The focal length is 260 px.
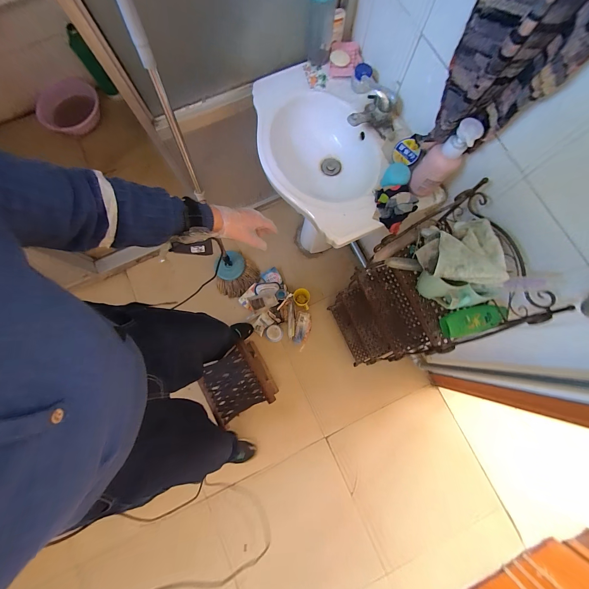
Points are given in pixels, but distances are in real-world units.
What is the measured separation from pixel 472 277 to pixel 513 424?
120.1cm

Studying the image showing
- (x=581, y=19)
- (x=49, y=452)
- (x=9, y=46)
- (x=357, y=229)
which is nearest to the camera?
(x=49, y=452)

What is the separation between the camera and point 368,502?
1249mm

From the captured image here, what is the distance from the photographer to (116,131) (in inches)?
61.45

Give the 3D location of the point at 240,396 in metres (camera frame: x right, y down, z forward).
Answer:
(-0.208, 0.396, 1.004)

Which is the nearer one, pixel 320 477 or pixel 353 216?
pixel 353 216

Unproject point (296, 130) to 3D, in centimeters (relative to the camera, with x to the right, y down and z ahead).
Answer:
(0.6, -52.1, 82.2)

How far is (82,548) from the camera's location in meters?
1.114

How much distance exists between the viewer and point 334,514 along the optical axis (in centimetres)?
123.3

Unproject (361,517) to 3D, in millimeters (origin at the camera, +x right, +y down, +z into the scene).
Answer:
(314, 1045, 1216)

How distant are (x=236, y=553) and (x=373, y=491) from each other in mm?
674

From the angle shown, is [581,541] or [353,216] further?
[581,541]

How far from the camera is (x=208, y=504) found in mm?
1227

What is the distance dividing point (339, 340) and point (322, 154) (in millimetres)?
951

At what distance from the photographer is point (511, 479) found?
1173 mm

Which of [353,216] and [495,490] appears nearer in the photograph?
[353,216]

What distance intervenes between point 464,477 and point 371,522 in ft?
1.623

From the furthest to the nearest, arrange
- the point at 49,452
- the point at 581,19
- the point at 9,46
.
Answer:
the point at 9,46
the point at 581,19
the point at 49,452

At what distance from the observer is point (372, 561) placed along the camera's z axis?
3.598 ft

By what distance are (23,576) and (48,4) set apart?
242.0 centimetres

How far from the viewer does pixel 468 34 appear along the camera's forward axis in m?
0.475

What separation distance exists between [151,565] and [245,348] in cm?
96.4

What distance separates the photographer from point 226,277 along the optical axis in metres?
1.286
